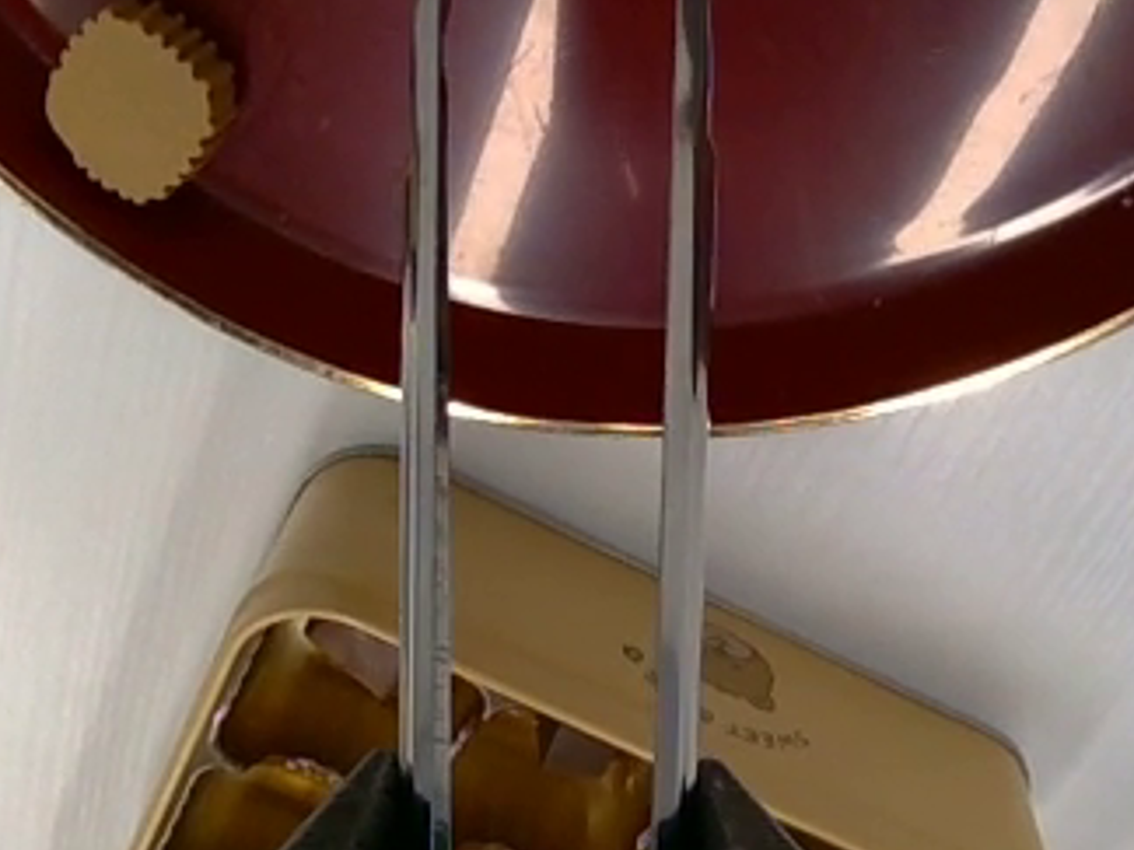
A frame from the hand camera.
Query: Width of the tan round seen at (x=141, y=85) greater than 7 centimeters?
Result: no
